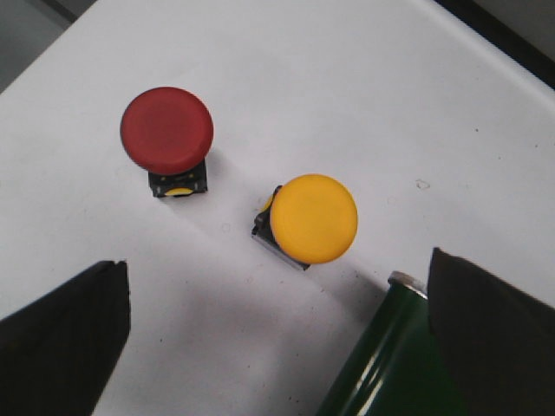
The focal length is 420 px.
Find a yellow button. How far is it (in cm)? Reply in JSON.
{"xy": [313, 217], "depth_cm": 18.2}
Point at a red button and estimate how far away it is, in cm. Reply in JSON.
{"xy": [166, 133], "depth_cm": 18.1}
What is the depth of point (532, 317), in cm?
7.1
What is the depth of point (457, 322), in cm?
9.1
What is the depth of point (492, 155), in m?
0.285
